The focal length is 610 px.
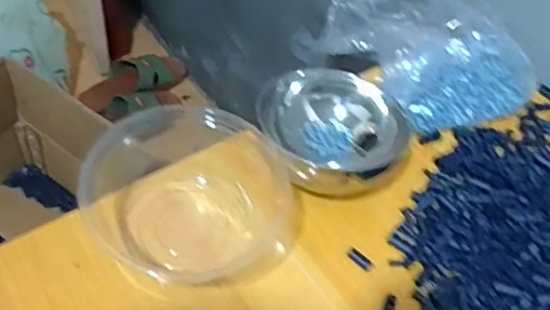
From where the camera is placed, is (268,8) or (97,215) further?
(268,8)

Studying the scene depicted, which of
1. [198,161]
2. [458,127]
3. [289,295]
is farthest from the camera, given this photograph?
[458,127]

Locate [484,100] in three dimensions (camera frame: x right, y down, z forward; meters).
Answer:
(0.174, -0.046, 0.545)

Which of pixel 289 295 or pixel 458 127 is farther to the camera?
pixel 458 127

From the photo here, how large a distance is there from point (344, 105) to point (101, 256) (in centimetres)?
21.5

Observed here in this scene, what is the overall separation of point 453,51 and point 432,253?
0.182m

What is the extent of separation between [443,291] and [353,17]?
1.027 ft

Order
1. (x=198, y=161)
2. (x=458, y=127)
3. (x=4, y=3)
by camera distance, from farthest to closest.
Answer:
(x=4, y=3), (x=458, y=127), (x=198, y=161)

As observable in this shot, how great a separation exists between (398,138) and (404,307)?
116 mm

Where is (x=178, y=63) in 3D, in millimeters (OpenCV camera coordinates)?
(-197, -187, 1222)

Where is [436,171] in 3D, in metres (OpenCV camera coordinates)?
(0.125, 0.012, 0.508)

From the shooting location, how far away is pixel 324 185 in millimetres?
448

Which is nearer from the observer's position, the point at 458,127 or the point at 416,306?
the point at 416,306

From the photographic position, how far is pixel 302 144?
0.484 meters

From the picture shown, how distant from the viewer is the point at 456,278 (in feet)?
1.446

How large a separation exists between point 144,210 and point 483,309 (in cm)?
23.8

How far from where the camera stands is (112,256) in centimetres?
41.8

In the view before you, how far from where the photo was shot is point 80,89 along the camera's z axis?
1.143m

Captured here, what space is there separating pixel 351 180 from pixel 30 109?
622 mm

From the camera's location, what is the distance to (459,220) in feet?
1.525

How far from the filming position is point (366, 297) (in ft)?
1.421

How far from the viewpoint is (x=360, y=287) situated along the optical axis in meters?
0.437

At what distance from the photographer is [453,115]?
1.764 ft
